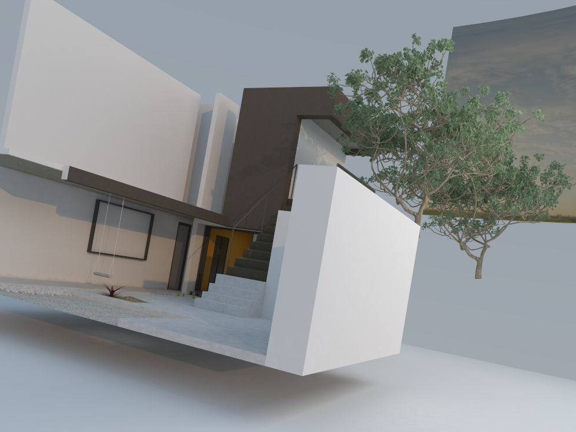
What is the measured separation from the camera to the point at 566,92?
21174mm

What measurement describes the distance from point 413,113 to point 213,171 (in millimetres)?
6293

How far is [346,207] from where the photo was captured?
6.18 meters

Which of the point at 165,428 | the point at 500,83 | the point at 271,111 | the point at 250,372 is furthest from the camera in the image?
the point at 500,83

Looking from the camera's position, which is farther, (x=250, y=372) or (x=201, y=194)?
(x=201, y=194)

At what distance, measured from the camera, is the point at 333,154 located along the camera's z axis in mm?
15742

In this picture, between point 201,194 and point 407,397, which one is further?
point 201,194

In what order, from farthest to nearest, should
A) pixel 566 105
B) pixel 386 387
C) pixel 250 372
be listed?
1. pixel 566 105
2. pixel 386 387
3. pixel 250 372

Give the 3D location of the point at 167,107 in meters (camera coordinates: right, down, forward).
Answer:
(-3.28, -2.95, 14.37)

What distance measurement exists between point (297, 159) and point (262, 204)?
4.96 ft

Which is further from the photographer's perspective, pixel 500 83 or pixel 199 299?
pixel 500 83

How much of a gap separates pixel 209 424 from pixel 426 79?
7.28 meters

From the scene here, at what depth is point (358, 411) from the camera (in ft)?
22.8

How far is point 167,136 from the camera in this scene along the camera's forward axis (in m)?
14.4

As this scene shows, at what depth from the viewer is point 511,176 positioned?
1513 cm

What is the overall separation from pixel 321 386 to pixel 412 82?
5.87 meters

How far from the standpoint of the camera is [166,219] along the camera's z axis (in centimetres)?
1468

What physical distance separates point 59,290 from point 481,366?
11726 millimetres

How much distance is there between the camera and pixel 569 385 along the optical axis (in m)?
14.0

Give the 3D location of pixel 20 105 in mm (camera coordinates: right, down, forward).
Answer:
(-5375, -2198, 10600)

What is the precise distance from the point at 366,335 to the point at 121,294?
539cm

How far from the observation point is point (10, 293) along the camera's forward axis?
844cm

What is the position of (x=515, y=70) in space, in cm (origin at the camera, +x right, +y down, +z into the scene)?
(974, -619, 2279)
